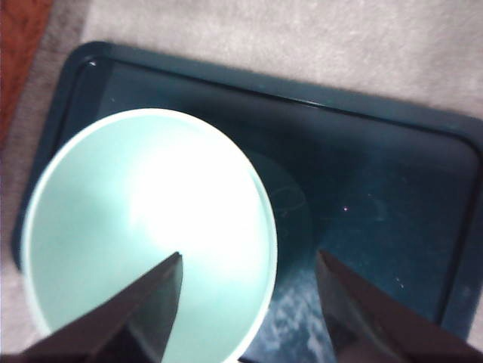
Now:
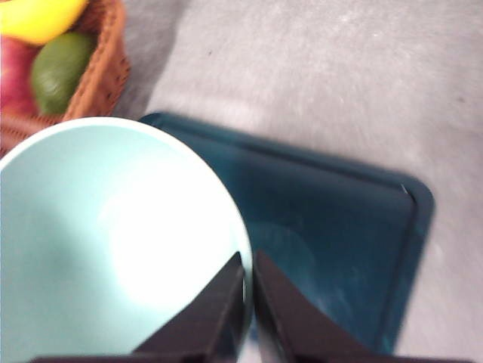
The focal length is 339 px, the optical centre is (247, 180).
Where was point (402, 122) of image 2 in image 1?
[458, 31]
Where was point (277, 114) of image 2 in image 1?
[263, 31]
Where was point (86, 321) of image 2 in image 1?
out of view
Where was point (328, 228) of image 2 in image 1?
[341, 201]
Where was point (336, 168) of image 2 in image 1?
[352, 109]
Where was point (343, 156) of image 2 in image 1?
[363, 90]
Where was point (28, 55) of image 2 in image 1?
out of view
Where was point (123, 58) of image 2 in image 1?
out of view
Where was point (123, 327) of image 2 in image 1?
out of view
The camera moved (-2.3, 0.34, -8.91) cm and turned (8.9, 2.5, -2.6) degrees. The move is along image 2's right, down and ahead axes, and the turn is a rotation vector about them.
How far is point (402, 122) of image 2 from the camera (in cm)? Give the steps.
In image 1: (458, 31)
Lens distortion: small
Without the rotation = (458, 31) rotated by (-8.9, -2.5, 2.6) degrees = (433, 102)
Shift in x = 433 - 402 = 31 px
Pixels from centre = 433 - 247 = 186 px
Depth = (focal length * move right - pixels from centre * move ahead) / shift = (339 * (-2.3) - 186 * (-8.91)) / 31 = (-779.7 - (-1657.26)) / 31 = 877.56 / 31 = 28.3 cm
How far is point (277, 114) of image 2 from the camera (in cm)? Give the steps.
In image 1: (263, 31)
Lens distortion: small
Without the rotation = (263, 31) rotated by (-8.9, -2.5, 2.6) degrees = (253, 91)
Shift in x = 253 - 277 = -24 px
Pixels from centre = 253 - 247 = 6 px
Depth = (focal length * move right - pixels from centre * move ahead) / shift = (339 * (-2.3) - 6 * (-8.91)) / (-24) = (-779.7 - (-53.46)) / (-24) = -726.24 / (-24) = 30.3 cm
